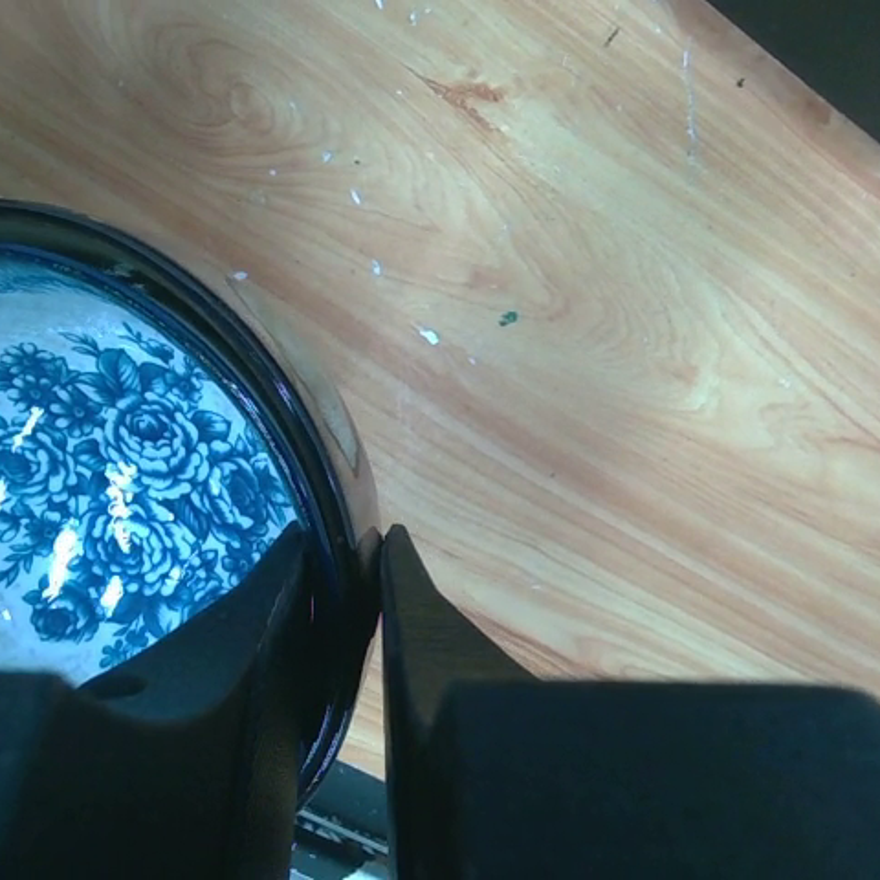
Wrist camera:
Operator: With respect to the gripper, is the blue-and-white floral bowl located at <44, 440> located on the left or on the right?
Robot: I'd say left.
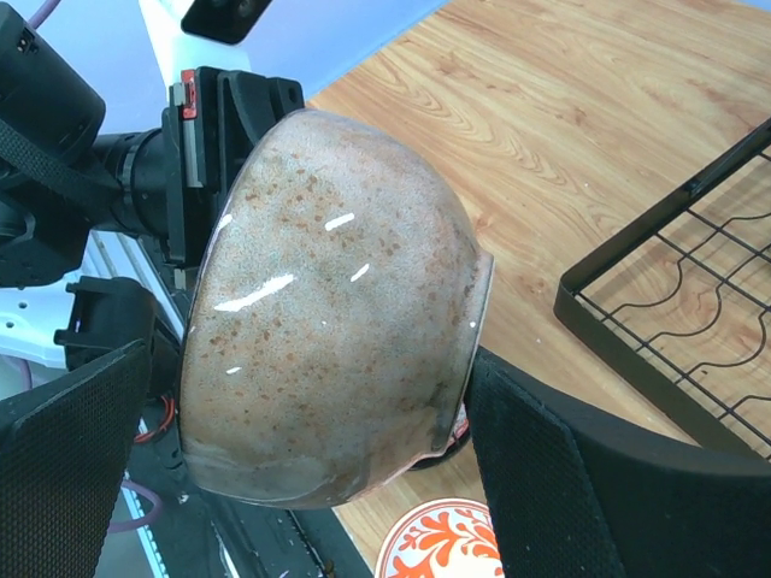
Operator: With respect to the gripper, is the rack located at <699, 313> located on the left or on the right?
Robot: I'd say right.
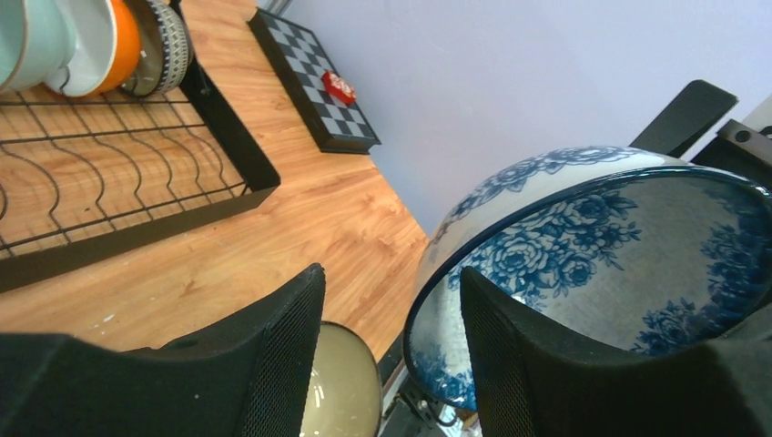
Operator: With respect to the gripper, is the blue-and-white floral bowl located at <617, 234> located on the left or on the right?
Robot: I'd say right.
